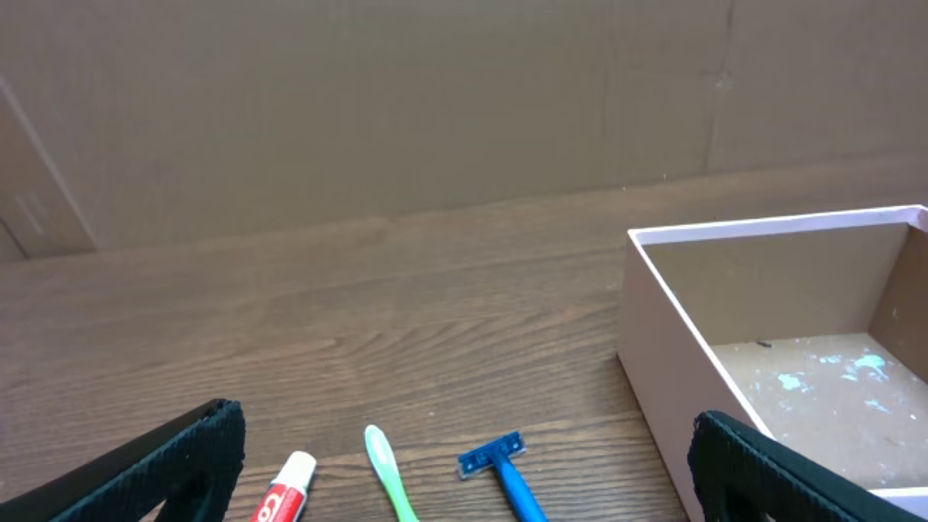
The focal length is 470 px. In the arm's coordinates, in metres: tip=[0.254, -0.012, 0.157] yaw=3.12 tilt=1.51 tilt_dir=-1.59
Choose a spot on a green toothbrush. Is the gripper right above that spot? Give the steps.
Green toothbrush: at (374, 440)
Going straight down, the gripper lands: below the picture
Gap right in the picture ≈ -0.069 m
Gap up in the picture ≈ 0.136 m
Picture right, in the arm's axes = (cos(yaw), sin(yaw)) = (cos(3.12), sin(3.12)) = (-1.000, 0.022)
Picture up, in the arm's axes = (-sin(yaw), cos(yaw)) = (-0.022, -1.000)
Move = gap right × picture right + gap up × picture up = -0.069 × (-1.000, 0.022) + 0.136 × (-0.022, -1.000) = (0.066, -0.138) m
New position = tip + move = (0.254, -0.012) + (0.066, -0.138) = (0.320, -0.150) m
Distance to move = √(0.066² + (-0.138)²) = 0.153 m
Lined up (within 0.02 m)? 0.153 ≥ 0.02, so no
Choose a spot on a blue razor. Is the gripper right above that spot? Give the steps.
Blue razor: at (490, 456)
Going straight down, the gripper lands: below the picture
Gap right in the picture ≈ 0.004 m
Gap up in the picture ≈ 0.114 m
Picture right, in the arm's axes = (cos(yaw), sin(yaw)) = (cos(3.12), sin(3.12)) = (-1.000, 0.022)
Picture up, in the arm's axes = (-sin(yaw), cos(yaw)) = (-0.022, -1.000)
Move = gap right × picture right + gap up × picture up = 0.004 × (-1.000, 0.022) + 0.114 × (-0.022, -1.000) = (-0.007, -0.114) m
New position = tip + move = (0.254, -0.012) + (-0.007, -0.114) = (0.247, -0.126) m
Distance to move = √((-0.007)² + (-0.114)²) = 0.114 m
Lined up (within 0.02 m)? 0.114 ≥ 0.02, so no
